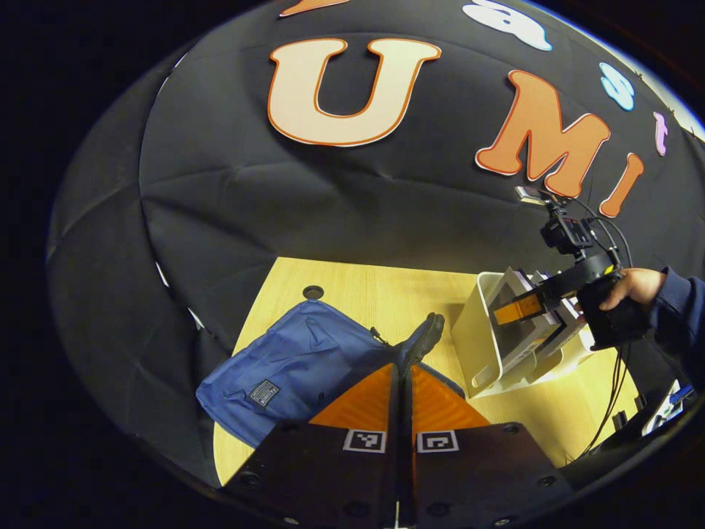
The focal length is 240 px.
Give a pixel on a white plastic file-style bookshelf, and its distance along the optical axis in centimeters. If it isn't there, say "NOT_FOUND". (474, 330), 41 cm
